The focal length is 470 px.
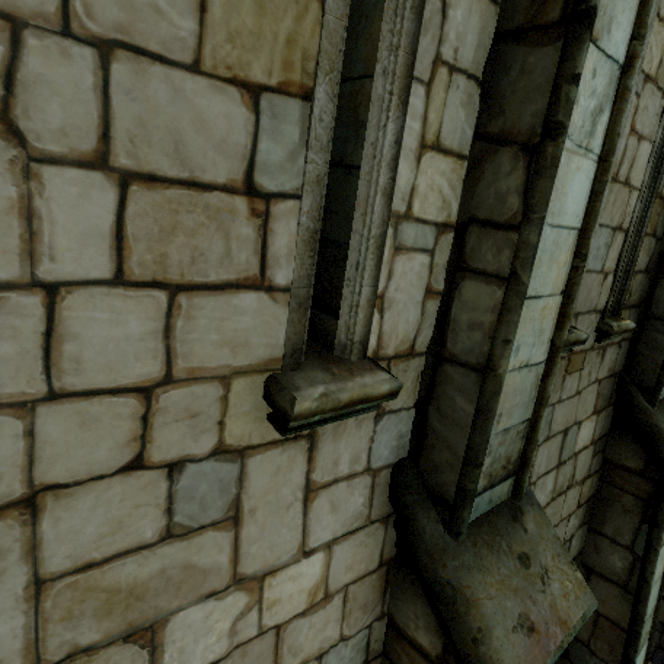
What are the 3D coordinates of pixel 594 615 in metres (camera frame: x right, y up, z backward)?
(2.53, -2.71, -4.49)

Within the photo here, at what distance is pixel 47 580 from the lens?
1.21m

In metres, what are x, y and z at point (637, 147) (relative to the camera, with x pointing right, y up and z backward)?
(1.93, 1.17, -2.88)

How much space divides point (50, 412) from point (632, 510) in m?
4.75

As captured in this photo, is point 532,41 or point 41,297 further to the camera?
point 532,41

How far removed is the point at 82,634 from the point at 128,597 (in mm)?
132

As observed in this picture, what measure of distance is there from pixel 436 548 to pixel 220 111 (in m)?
1.82

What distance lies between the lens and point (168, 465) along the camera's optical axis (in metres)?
1.34

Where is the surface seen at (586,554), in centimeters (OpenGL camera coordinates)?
(245, -214, -449)

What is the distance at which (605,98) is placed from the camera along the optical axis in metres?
1.81

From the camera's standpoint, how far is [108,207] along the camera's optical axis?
1.04m

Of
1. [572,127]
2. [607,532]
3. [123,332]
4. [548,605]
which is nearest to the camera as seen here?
[123,332]

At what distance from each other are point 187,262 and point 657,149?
3578mm

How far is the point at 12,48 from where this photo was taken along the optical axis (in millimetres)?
861

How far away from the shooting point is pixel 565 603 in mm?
2177

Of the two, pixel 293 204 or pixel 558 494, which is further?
pixel 558 494

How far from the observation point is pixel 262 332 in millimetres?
1419

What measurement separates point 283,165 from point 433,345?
3.49 ft

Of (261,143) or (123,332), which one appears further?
(261,143)

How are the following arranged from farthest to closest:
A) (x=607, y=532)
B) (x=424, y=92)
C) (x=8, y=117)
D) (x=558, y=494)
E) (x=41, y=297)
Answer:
(x=607, y=532) > (x=558, y=494) > (x=424, y=92) > (x=41, y=297) > (x=8, y=117)

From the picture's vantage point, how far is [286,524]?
5.69ft

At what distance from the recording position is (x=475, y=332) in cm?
184

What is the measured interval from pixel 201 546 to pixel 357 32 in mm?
1727
